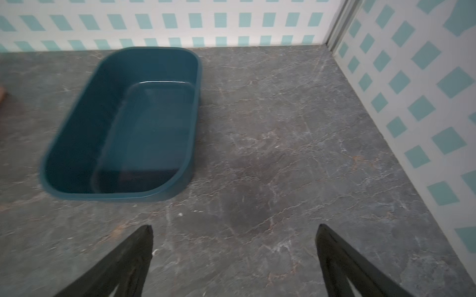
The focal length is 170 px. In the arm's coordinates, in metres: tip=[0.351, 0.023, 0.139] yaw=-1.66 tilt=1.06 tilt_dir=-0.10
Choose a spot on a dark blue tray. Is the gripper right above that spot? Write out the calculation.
Dark blue tray: at (119, 155)
Spot straight below the gripper: (229, 250)
Error right in the image ≈ -0.169 m
Error up in the image ≈ 0.117 m
Image right, in the arm's axes = (cos(yaw), sin(yaw)) = (cos(-1.66), sin(-1.66)) = (-0.089, -0.996)
Image up, in the arm's axes = (-sin(yaw), cos(yaw)) = (0.996, -0.089)
Move = error right * image right + error up * image up = -0.169 * (-0.089, -0.996) + 0.117 * (0.996, -0.089) = (0.132, 0.158) m
Goal = tip + move = (0.351, 0.023) + (0.132, 0.158) = (0.483, 0.181) m
Length of the move = sqrt(0.132^2 + 0.158^2) = 0.206 m
Lined up (within 0.02 m)? 0.206 >= 0.02, so no
